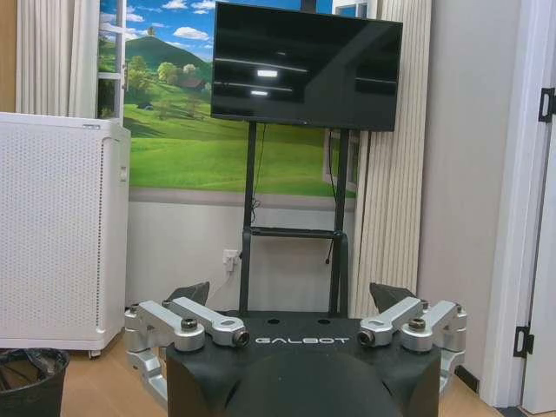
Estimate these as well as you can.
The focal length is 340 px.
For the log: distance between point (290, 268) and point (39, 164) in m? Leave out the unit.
1.37
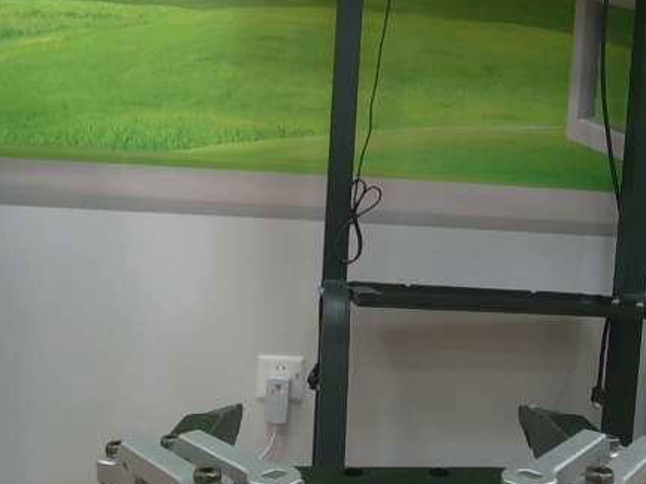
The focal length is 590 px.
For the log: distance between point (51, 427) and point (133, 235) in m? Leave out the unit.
0.40
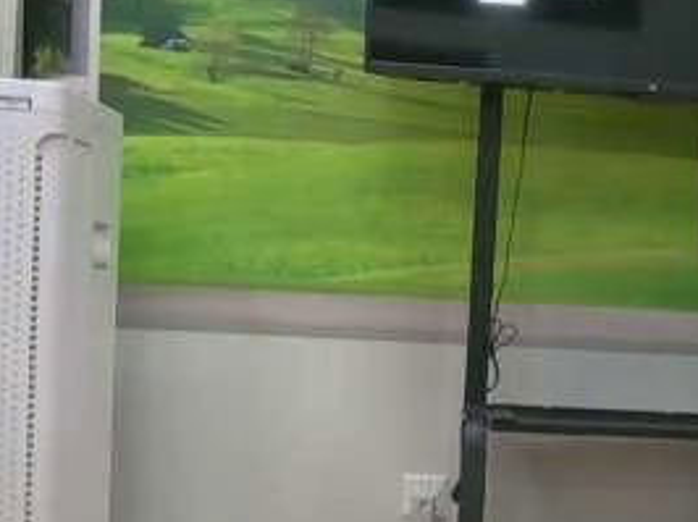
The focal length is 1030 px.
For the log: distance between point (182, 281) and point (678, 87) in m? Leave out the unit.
0.99
